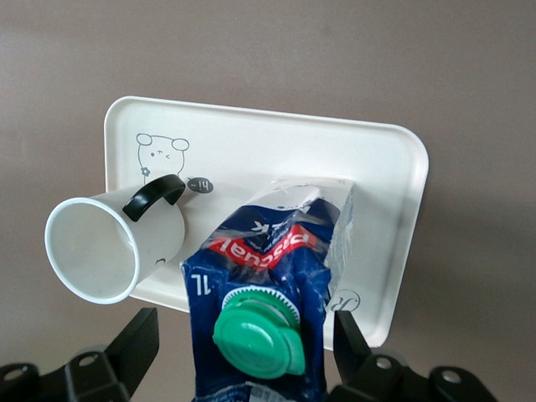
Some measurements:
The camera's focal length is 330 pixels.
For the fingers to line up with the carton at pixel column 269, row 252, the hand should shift 1.0 cm right.
